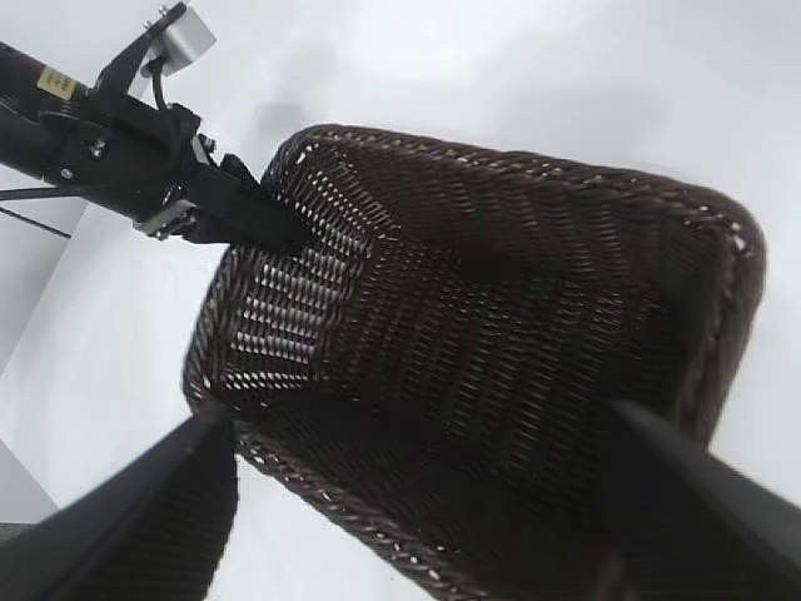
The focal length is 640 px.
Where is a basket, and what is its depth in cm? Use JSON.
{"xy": [421, 369], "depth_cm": 41.1}
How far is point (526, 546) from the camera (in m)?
0.292
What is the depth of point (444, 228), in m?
0.407
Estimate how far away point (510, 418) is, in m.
0.370
